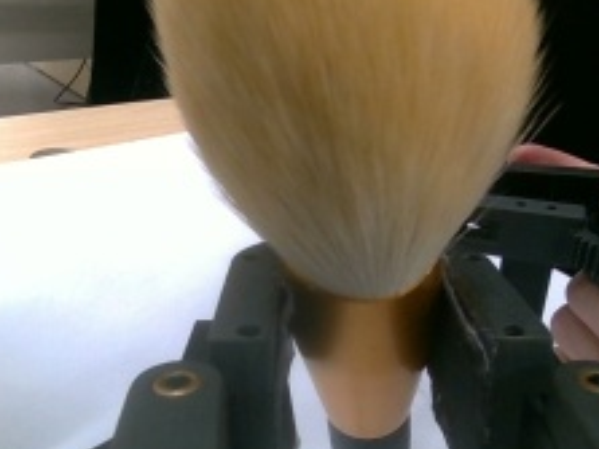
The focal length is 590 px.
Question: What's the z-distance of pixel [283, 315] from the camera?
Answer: 8.6 centimetres

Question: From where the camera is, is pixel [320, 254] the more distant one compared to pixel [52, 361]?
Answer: No

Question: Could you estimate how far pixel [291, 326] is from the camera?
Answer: 9.7 centimetres

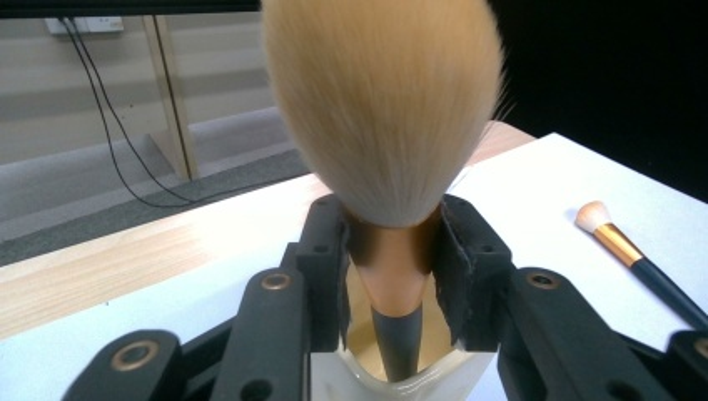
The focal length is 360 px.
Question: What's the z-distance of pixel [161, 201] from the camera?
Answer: 132.3 centimetres

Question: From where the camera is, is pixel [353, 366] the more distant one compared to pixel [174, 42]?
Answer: No

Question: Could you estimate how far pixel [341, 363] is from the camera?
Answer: 12.2 centimetres

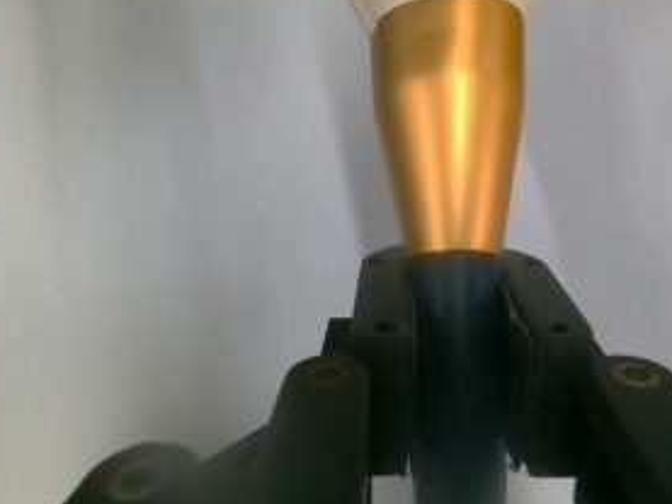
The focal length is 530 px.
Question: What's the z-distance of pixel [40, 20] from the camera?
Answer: 20.9 centimetres

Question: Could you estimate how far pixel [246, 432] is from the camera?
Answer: 16.2 centimetres

